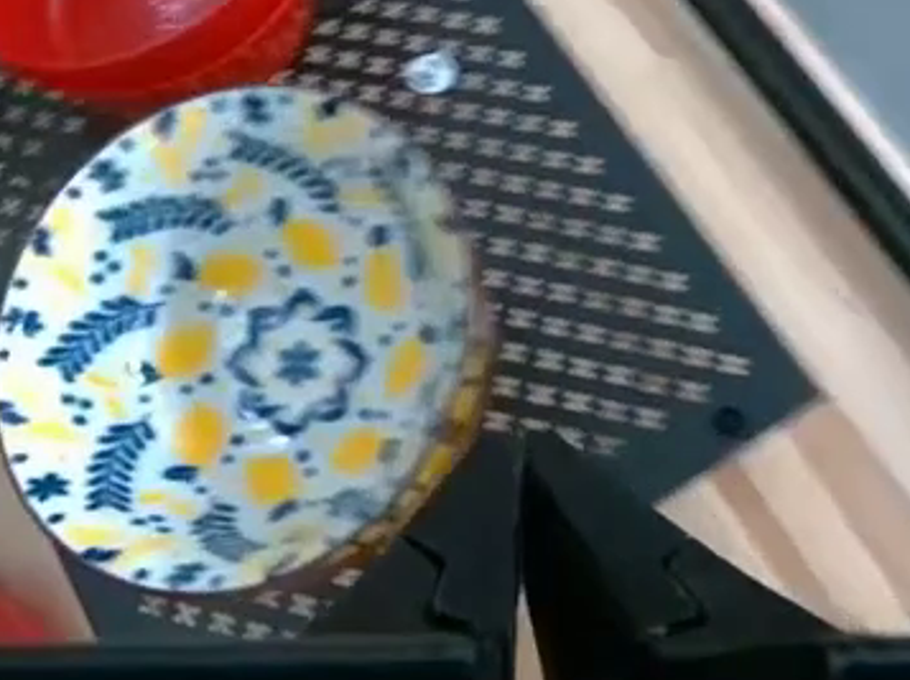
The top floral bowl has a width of 10.9 centimeters.
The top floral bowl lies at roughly 23.2 centimeters from the camera.
